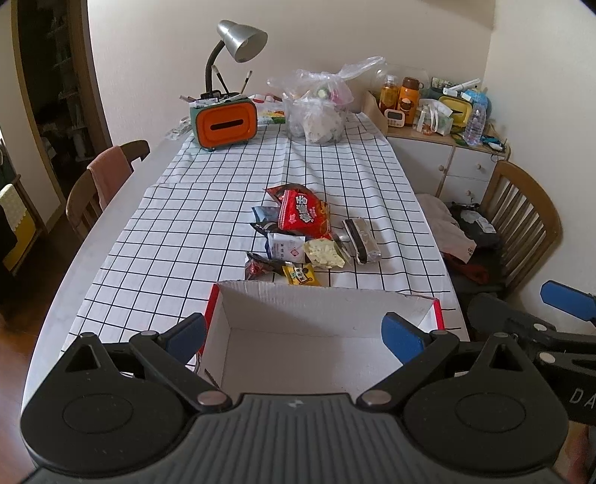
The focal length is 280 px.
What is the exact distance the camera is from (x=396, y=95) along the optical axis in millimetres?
900

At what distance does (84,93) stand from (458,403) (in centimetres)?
306.4

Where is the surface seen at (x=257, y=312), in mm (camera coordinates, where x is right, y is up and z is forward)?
(-54, -92, 360)

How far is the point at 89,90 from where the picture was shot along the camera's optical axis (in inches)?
69.89

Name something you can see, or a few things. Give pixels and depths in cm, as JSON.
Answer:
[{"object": "checked bench", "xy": [185, 224], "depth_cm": 55.6}, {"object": "snacks", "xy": [302, 228], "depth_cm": 51.2}, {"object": "white box", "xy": [320, 351], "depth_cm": 36.8}]

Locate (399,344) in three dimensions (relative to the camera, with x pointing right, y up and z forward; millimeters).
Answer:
(45, -45, 112)

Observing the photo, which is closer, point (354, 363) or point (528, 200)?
point (354, 363)

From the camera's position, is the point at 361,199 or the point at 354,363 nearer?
the point at 354,363

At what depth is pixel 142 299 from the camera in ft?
1.38

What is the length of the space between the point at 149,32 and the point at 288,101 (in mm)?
749

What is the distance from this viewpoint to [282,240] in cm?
45.1

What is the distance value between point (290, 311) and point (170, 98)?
1140mm

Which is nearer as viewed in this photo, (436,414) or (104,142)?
(436,414)

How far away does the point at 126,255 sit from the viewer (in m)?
0.49

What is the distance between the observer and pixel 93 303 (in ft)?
1.31

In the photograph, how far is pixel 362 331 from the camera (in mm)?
375

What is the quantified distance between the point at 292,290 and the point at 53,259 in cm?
209.3

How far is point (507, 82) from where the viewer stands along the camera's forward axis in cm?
79.4
